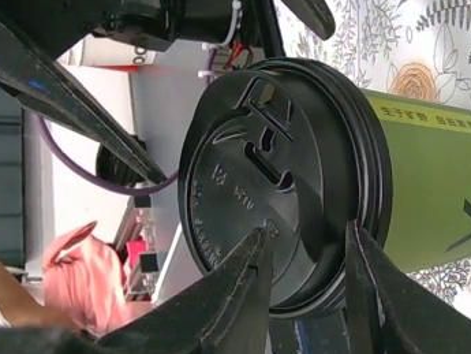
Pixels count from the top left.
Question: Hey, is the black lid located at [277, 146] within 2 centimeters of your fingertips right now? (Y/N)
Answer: N

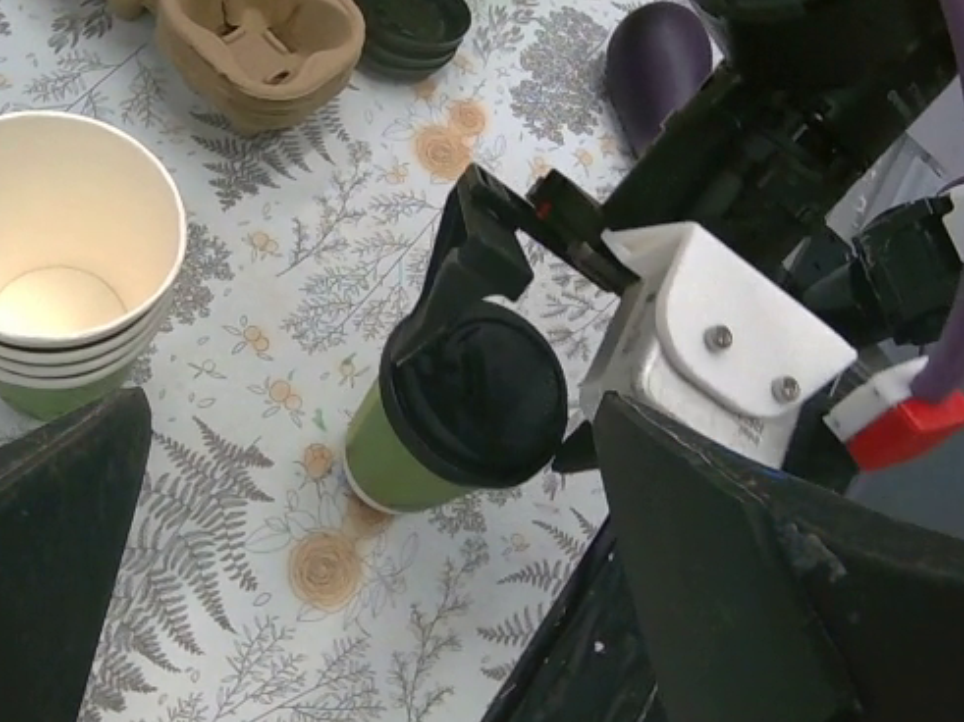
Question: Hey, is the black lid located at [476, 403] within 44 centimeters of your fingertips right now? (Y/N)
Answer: Y

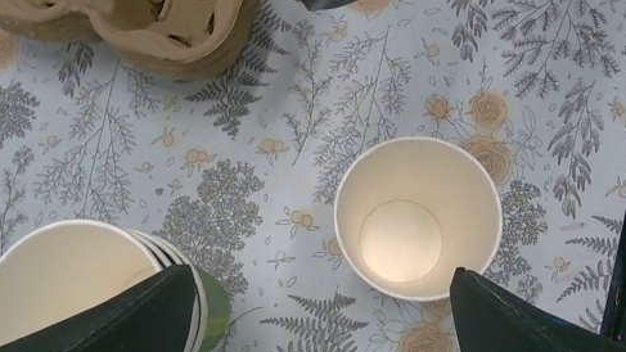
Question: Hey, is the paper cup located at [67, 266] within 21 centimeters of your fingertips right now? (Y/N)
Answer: Y

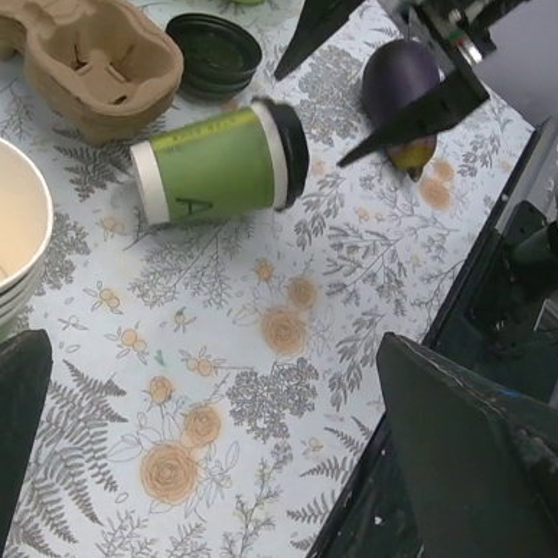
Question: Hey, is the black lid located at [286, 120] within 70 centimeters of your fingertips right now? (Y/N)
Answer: Y

